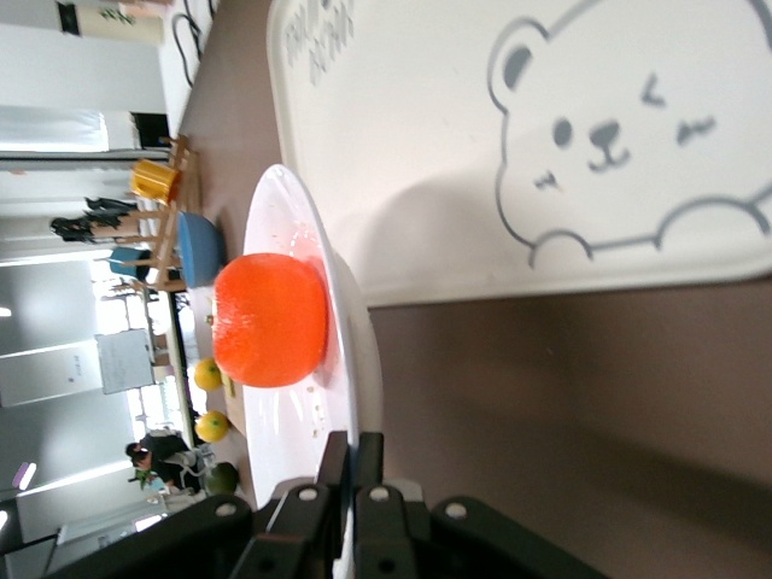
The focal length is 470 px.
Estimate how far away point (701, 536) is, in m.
0.155
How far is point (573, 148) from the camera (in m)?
0.175
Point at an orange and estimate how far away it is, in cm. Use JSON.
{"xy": [269, 331], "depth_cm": 21.5}
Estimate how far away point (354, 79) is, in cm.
31.4
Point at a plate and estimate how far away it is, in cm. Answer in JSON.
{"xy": [291, 421], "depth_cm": 28.7}
